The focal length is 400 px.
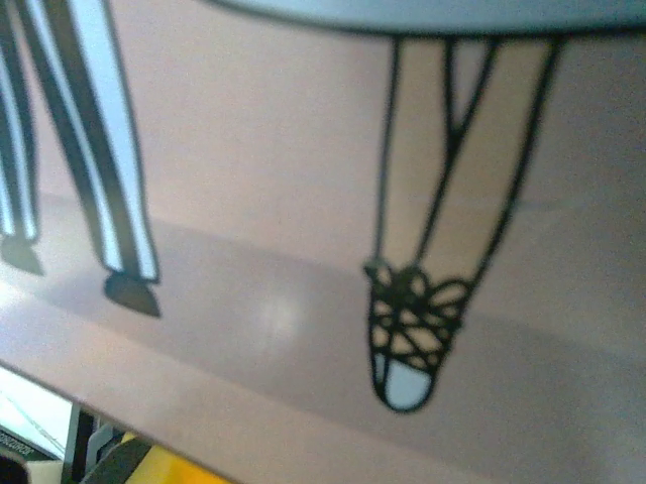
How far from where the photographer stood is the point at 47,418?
0.274 metres

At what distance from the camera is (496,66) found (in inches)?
0.66

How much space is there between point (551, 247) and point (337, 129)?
1.2 centimetres

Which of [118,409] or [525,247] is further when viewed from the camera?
[118,409]

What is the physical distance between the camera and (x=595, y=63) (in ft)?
0.051

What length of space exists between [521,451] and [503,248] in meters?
0.014

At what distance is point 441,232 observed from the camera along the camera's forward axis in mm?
21

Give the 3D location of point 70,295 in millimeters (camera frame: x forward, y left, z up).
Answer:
(39, 25, -5)

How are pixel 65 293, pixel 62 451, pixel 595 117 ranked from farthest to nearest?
pixel 62 451
pixel 65 293
pixel 595 117

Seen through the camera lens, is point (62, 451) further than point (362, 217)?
Yes

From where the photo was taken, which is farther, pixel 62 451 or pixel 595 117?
pixel 62 451

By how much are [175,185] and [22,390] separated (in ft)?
1.090

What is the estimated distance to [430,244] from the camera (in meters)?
0.021

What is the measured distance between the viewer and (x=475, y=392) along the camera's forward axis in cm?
2.4

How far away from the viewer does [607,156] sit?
1.7 centimetres

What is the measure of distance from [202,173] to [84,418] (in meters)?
0.153

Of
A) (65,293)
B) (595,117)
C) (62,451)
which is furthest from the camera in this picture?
(62,451)

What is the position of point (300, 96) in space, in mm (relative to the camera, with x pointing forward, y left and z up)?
(21, 1, 8)

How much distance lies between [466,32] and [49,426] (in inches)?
14.08

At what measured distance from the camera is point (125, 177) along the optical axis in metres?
0.029

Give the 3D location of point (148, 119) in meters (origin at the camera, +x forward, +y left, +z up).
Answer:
(0.026, 0.011, 0.008)

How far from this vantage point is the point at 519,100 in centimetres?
1.7
